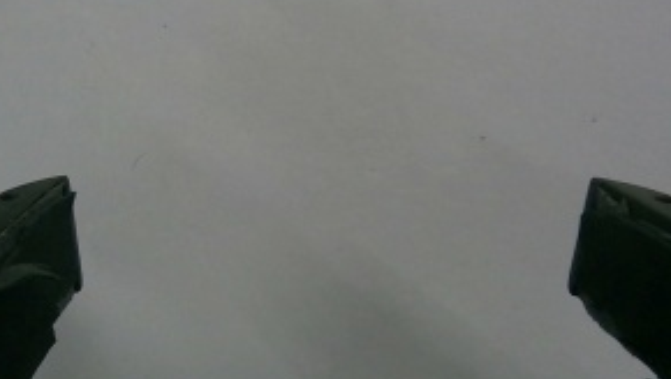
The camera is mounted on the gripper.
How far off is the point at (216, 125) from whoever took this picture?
15.7 cm
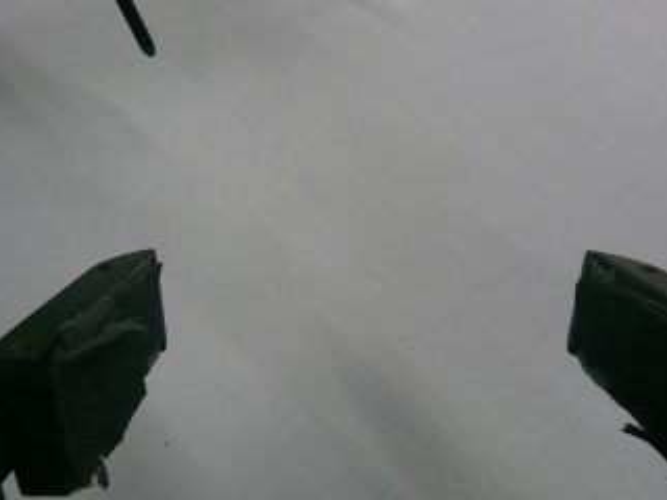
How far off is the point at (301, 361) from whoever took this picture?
16.7 cm
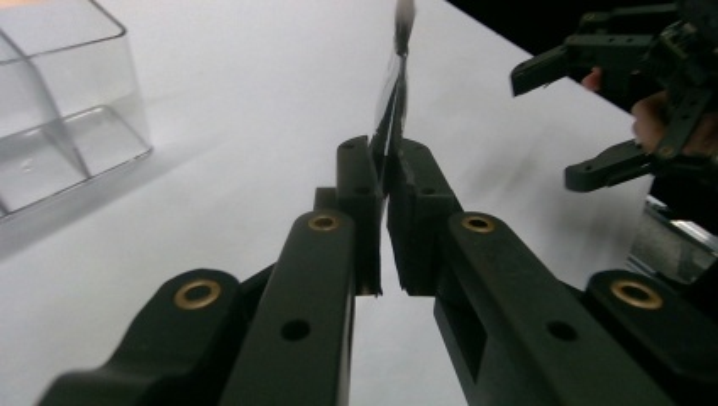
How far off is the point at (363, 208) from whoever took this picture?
8.7 cm
